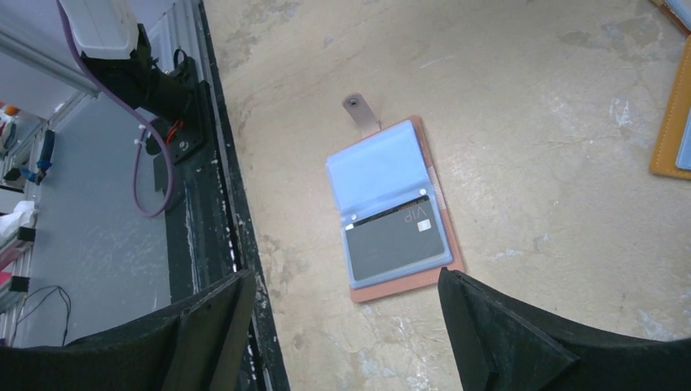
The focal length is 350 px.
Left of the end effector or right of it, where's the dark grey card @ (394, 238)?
Right
